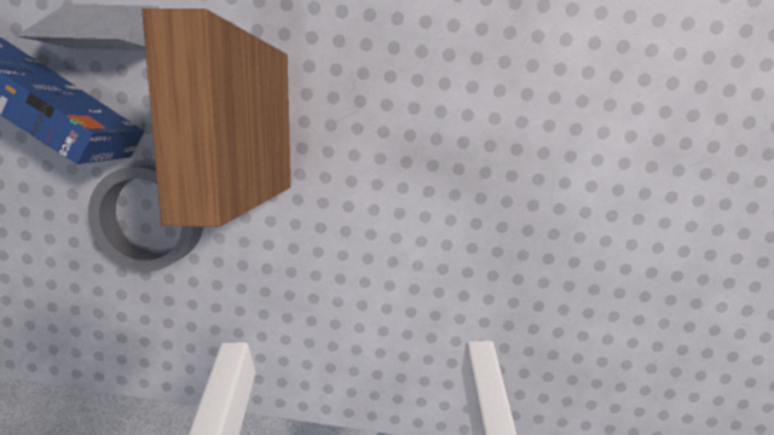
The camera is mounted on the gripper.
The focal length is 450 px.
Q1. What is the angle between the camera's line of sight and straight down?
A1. 12 degrees

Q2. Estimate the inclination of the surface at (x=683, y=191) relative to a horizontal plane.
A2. 0 degrees

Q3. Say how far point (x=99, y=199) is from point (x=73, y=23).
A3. 14.6 centimetres

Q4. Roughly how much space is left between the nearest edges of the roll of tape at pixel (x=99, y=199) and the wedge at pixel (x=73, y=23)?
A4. 10.1 centimetres

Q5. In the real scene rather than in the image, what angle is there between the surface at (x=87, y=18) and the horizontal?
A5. 58 degrees

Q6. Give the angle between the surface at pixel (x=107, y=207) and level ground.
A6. 90 degrees

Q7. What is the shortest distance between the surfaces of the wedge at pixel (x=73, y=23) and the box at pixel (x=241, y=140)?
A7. 7.8 centimetres

